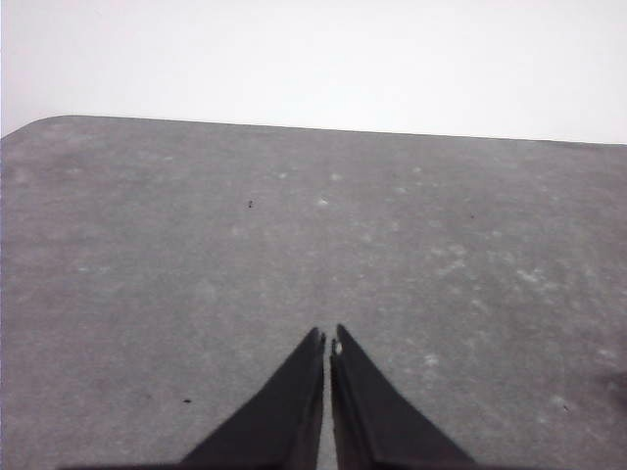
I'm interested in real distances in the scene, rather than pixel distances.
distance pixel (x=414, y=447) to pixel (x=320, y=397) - 3.6 centimetres
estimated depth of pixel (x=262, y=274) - 36.5 centimetres
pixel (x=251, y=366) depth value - 27.8 centimetres
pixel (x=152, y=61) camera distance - 65.9 centimetres
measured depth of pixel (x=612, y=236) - 46.0 centimetres
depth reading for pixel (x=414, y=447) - 7.2 centimetres
